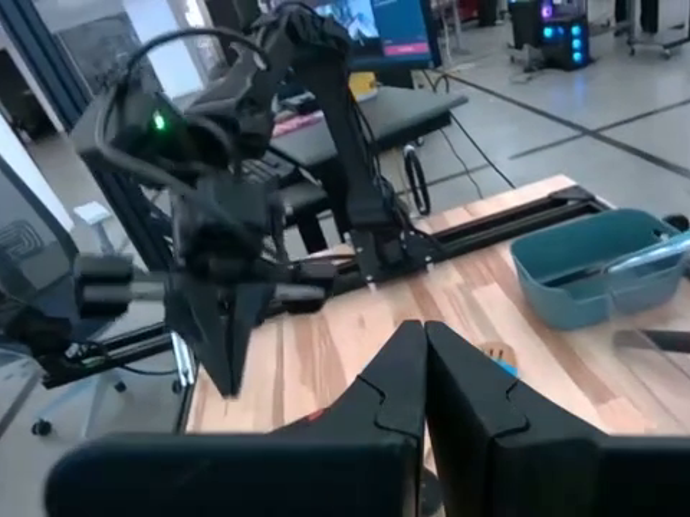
Between the surface at x=370, y=285 and the surface at x=154, y=292, the lens is nearest to the surface at x=154, y=292.
The camera depth at the surface at x=345, y=138 is 0.685 meters.
The direct distance between the surface at x=512, y=335 and the surface at x=345, y=138 works out to 0.366 meters.
The surface at x=549, y=237 appears at a camera distance of 0.660 meters.
Comparing the surface at x=305, y=263 and the surface at x=512, y=335, the smaller distance from the camera belongs to the surface at x=305, y=263.
The range from the camera to the surface at x=666, y=299 is 0.571 meters.
The straight-line distance between the surface at x=305, y=263 and the surface at x=370, y=285 is 0.445 meters.
